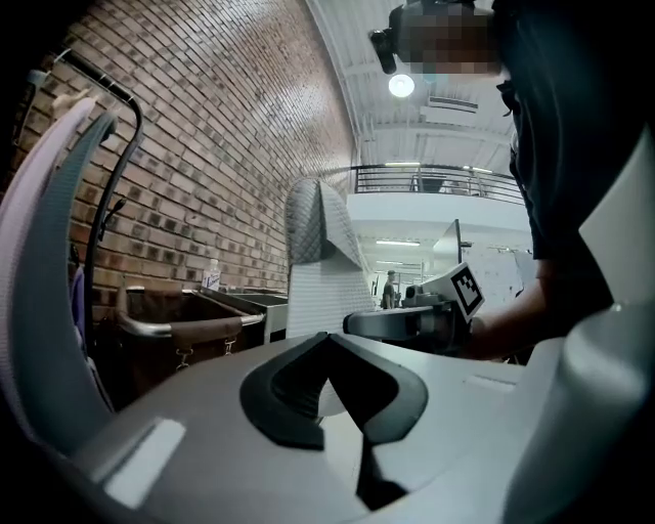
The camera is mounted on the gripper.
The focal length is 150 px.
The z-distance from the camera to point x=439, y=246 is 170 cm.
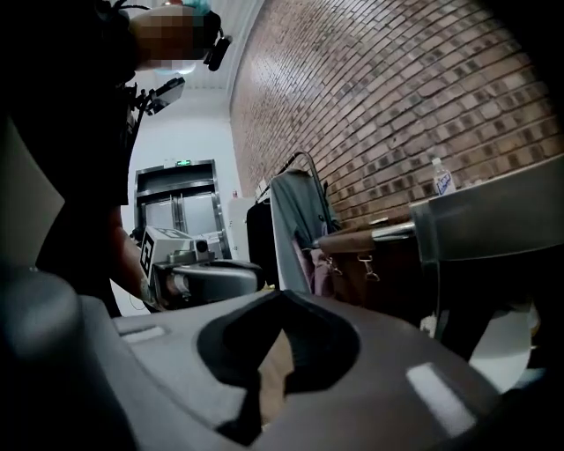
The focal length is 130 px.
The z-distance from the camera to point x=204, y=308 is 6 cm.
